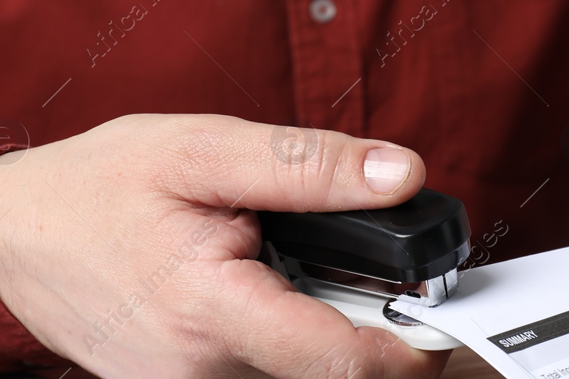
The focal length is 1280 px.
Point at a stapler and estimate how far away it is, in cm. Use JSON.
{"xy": [375, 260], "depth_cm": 33.6}
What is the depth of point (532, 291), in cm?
34.6
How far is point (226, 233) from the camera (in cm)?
34.4
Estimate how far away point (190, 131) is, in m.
0.345
